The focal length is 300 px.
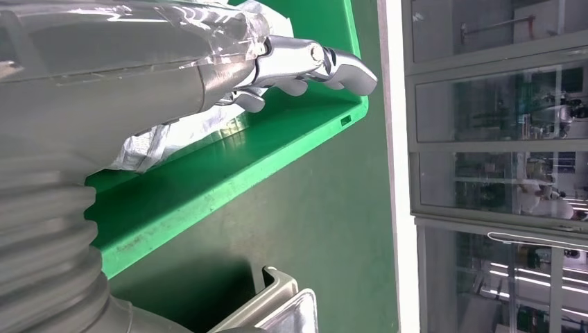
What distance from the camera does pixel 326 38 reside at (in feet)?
1.118

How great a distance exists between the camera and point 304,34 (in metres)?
0.353
